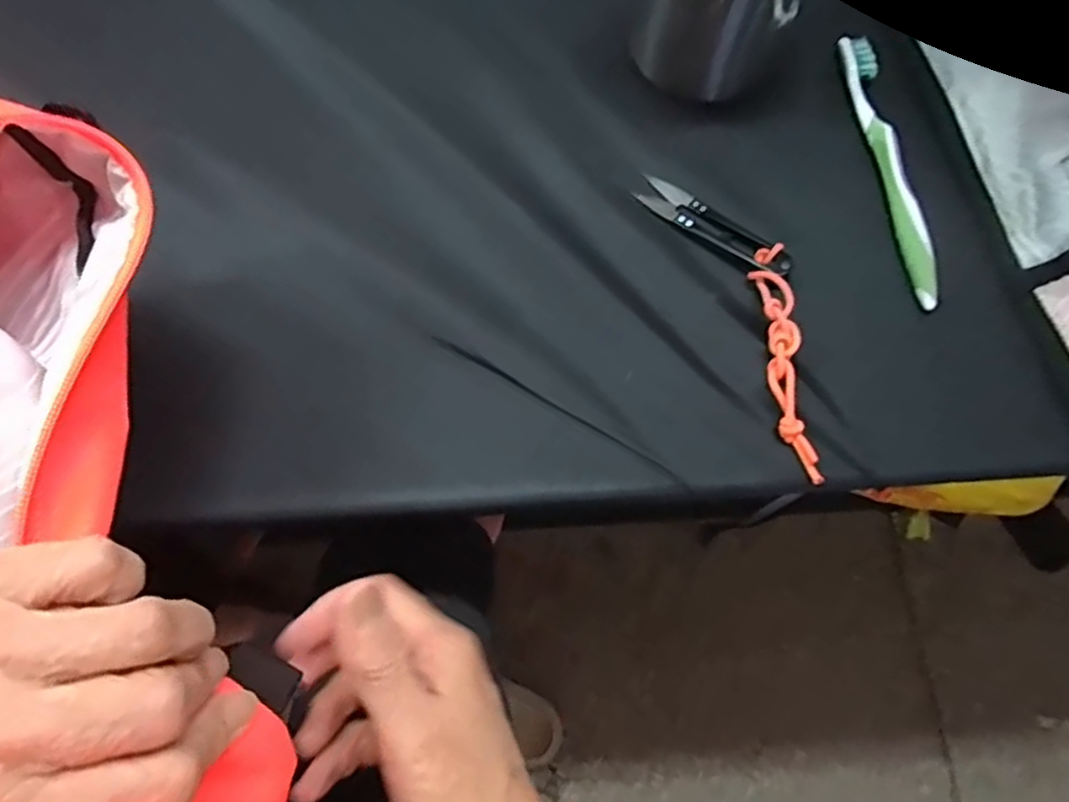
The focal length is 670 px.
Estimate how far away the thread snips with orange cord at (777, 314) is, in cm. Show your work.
Edge pixels: (646, 181), (824, 478)
Physical span across the line of sight ~ 18.8 cm
Span in pixels = sqrt((824 - 646)**2 + (478 - 181)**2) = 346 px
Depth = focal length * physical span / span in pixels = 670 * 18.8 / 346 = 36.4 cm
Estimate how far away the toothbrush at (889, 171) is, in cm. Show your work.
Edge pixels: (851, 37), (934, 311)
Physical span across the line of sight ~ 16.8 cm
Span in pixels = sqrt((934 - 851)**2 + (311 - 37)**2) = 286 px
Depth = focal length * physical span / span in pixels = 670 * 16.8 / 286 = 39.4 cm
